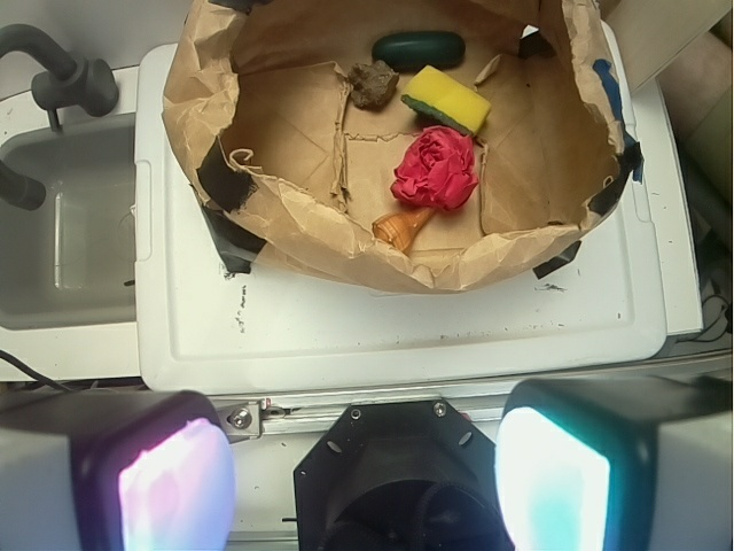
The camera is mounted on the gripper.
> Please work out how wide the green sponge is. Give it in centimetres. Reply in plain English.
Looks like 3.1 cm.
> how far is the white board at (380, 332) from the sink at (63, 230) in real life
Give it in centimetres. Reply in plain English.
Around 35.1 cm, point to point.
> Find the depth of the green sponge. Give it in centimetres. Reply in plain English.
The green sponge sits about 26.1 cm away.
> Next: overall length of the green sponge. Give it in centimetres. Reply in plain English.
About 6.0 cm, I think.
